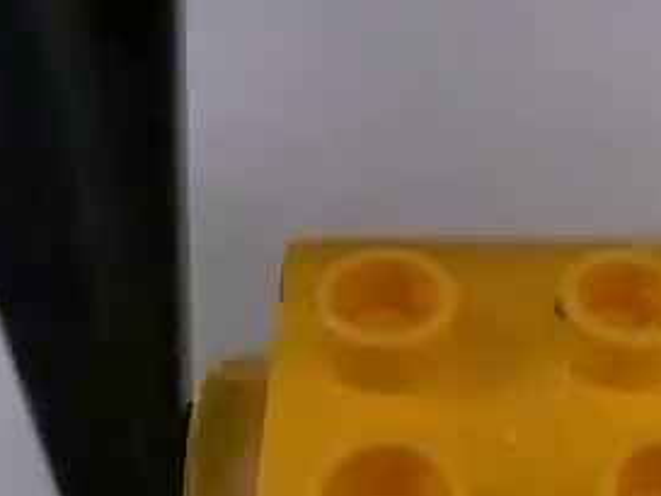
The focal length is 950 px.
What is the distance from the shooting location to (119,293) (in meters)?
0.07

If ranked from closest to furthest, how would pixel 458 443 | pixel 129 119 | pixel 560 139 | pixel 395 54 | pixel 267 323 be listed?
pixel 458 443
pixel 129 119
pixel 267 323
pixel 560 139
pixel 395 54

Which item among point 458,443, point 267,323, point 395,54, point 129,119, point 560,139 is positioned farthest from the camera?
point 395,54

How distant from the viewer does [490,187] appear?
0.17 meters

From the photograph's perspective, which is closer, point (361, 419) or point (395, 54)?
point (361, 419)

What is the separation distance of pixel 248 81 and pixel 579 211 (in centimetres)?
7.3

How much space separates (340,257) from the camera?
0.08 m

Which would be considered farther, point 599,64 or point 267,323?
point 599,64

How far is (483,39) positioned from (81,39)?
154 millimetres

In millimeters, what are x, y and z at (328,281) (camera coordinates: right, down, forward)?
(0, 3, 71)

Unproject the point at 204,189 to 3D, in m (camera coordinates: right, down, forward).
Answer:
(-0.021, -0.010, 0.173)

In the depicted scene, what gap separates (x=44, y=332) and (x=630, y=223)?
0.385 feet

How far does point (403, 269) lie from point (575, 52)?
0.483 feet

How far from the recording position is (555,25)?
0.700ft

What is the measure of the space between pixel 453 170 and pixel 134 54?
0.09 metres

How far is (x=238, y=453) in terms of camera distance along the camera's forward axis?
88mm

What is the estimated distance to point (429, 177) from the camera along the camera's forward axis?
17.4cm

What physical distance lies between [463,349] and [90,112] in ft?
0.10

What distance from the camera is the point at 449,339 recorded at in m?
0.07

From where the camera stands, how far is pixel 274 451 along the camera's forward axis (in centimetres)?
6.5

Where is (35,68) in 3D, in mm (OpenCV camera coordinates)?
(-18, -11, 64)

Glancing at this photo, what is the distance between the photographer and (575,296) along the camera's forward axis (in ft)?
0.23

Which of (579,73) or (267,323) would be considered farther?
(579,73)
